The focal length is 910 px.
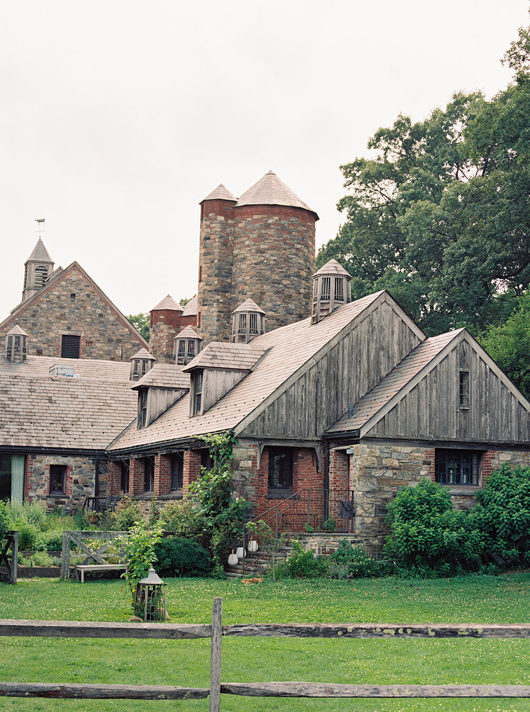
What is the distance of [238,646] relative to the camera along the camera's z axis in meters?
12.6

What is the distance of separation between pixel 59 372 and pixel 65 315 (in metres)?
8.55

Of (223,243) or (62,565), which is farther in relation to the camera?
(223,243)

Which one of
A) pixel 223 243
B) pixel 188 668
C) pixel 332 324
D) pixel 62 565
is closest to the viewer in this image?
pixel 188 668

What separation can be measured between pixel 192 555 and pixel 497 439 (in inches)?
366

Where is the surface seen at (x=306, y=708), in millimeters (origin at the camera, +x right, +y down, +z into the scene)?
(425, 3604, 9234)

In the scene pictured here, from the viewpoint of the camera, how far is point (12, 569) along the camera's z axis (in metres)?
19.9

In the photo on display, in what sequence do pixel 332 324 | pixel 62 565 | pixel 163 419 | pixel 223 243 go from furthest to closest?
pixel 223 243 > pixel 163 419 > pixel 332 324 > pixel 62 565

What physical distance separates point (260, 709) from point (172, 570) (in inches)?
556

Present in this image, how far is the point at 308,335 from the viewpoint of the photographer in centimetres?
2975

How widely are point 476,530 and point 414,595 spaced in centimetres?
533

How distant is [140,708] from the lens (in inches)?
363

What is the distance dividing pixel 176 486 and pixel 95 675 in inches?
814

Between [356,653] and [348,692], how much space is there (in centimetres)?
540

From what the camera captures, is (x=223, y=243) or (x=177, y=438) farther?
(x=223, y=243)

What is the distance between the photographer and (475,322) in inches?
1605

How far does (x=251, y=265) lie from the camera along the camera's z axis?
132ft

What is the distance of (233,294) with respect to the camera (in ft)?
134

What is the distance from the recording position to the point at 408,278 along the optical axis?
46199mm

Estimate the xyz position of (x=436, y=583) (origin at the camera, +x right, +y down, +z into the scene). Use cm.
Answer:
(397, 527, 2097)

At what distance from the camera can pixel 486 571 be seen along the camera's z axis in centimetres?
2305

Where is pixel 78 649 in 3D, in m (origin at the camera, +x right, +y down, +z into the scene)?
(-2.51, 3.96, 12.24)
